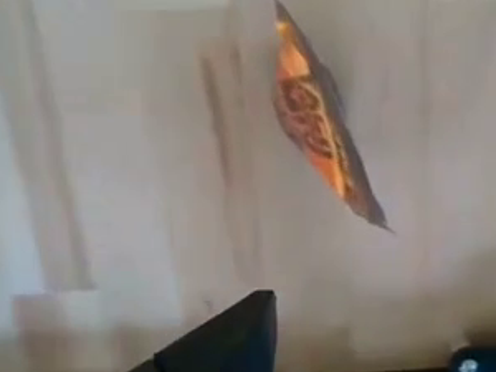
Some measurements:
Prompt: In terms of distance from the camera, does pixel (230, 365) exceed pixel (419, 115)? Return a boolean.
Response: false

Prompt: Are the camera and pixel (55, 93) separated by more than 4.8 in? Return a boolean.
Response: true

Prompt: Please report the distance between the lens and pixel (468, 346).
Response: Its depth is about 11.6 in.

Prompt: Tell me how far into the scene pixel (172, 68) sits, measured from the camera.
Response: Roughly 11.1 in.

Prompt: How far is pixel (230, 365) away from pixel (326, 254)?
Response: Looks like 8.8 in.

